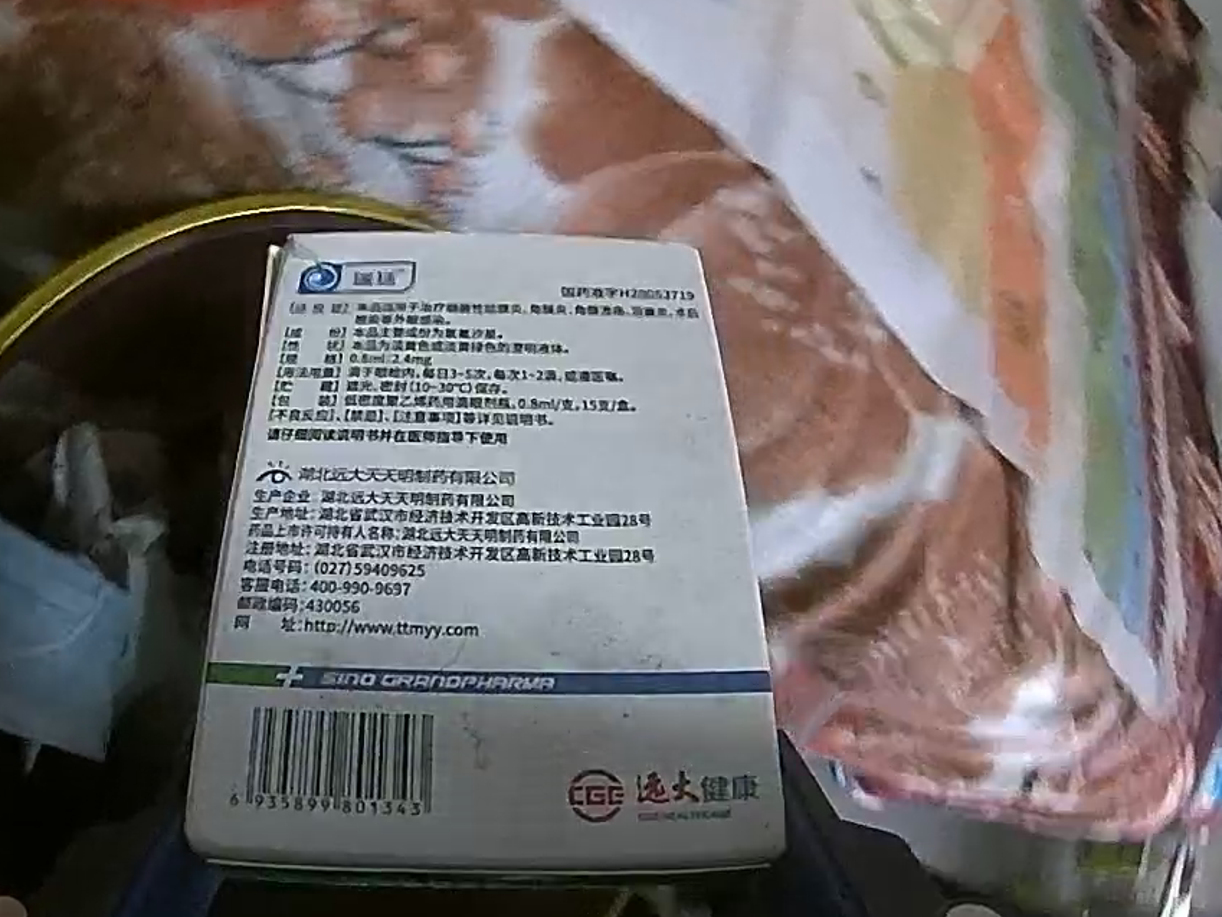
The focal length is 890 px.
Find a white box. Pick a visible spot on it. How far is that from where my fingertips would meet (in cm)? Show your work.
Where the fingertips would meet: pixel (485, 761), depth ≈ 13.1 cm
White box: pixel (485, 613), depth ≈ 10.7 cm
Forward = object depth − fingertip depth = 10.7 − 13.1 = -2.4 cm
Right of the fingertips ≈ 0.0 cm
Down from the fingertips ≈ -2.5 cm
Distance = √(forward² + right² + down²) = √((-2.4)² + 0.0² + (-2.5)²) = 3.5 cm
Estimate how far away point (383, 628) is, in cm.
10.5
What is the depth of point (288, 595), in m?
0.107
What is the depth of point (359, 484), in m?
0.115
